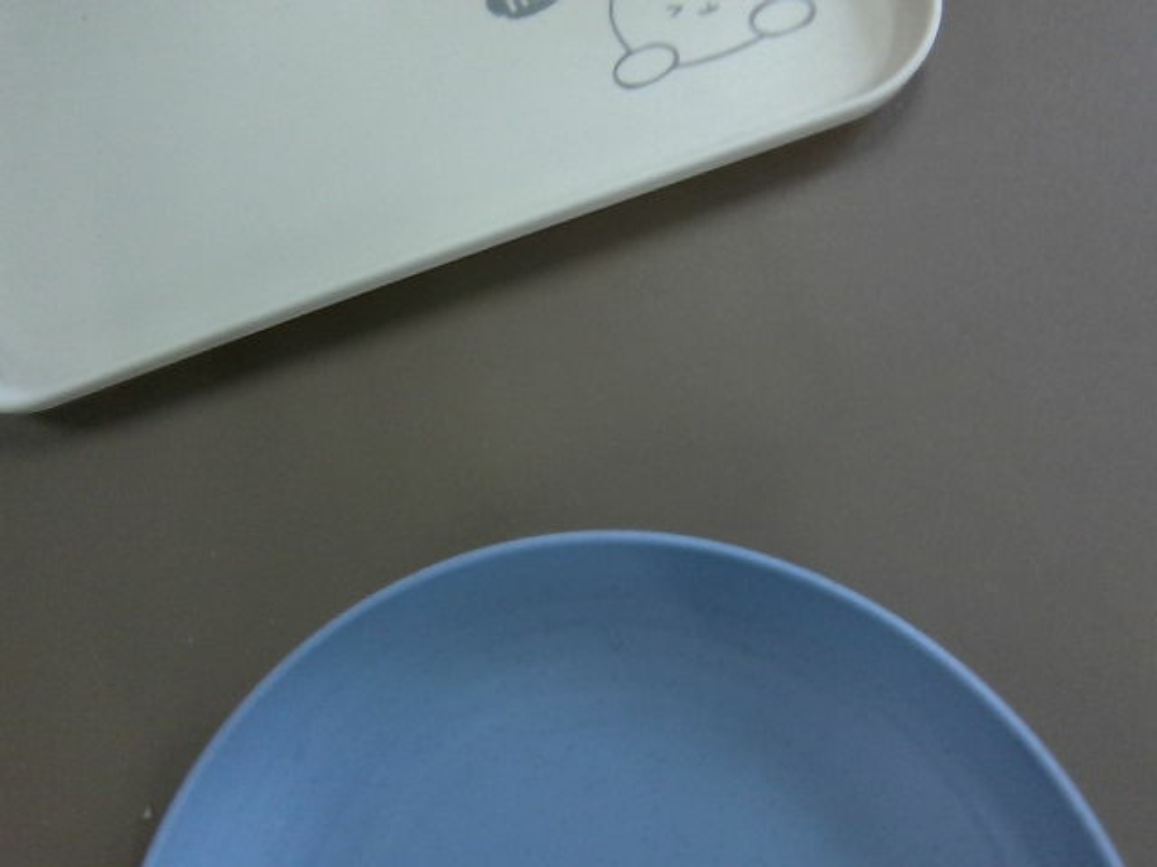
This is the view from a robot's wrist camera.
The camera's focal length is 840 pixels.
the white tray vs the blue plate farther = white tray
